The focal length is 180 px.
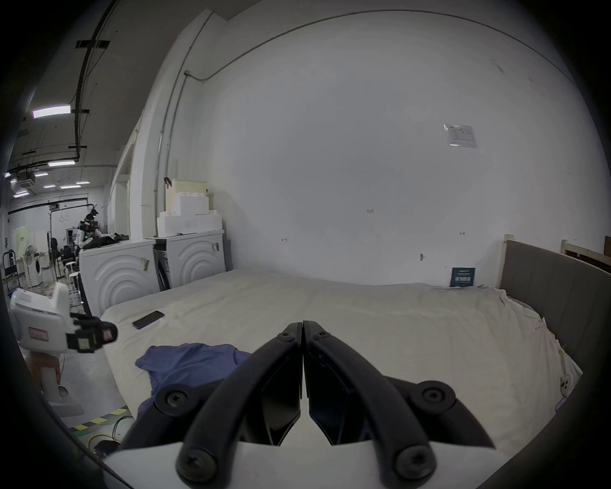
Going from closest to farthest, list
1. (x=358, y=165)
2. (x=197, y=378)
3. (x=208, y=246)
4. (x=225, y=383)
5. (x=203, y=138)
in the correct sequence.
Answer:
1. (x=225, y=383)
2. (x=197, y=378)
3. (x=358, y=165)
4. (x=208, y=246)
5. (x=203, y=138)

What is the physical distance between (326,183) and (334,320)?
0.88 m

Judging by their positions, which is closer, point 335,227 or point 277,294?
point 277,294

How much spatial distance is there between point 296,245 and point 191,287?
0.81 meters

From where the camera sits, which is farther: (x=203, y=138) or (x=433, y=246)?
(x=203, y=138)

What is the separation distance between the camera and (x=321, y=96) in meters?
1.09

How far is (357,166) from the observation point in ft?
3.55

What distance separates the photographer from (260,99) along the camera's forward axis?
4.361 feet

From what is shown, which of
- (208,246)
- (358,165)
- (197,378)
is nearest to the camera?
(197,378)

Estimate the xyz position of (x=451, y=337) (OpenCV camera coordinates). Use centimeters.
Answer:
(50.4, 32.2, 43.8)

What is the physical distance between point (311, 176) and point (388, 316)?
39.92 inches

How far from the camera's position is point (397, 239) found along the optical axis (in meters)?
1.04

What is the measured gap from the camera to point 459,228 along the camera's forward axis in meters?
0.85

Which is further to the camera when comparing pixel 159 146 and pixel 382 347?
pixel 159 146

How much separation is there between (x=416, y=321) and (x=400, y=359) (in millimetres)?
235

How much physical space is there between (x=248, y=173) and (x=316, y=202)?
28.35 inches

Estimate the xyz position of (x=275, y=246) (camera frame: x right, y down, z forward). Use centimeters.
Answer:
(-24.2, 1.0, 143.9)

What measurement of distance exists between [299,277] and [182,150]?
2147 mm

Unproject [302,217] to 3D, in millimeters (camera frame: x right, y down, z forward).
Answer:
(-25, -202, 1304)

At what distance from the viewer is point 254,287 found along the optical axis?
3.496ft

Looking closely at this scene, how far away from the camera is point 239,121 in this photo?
4.810 ft

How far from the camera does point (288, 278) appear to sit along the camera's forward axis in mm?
1258

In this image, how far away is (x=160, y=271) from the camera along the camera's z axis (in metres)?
1.05
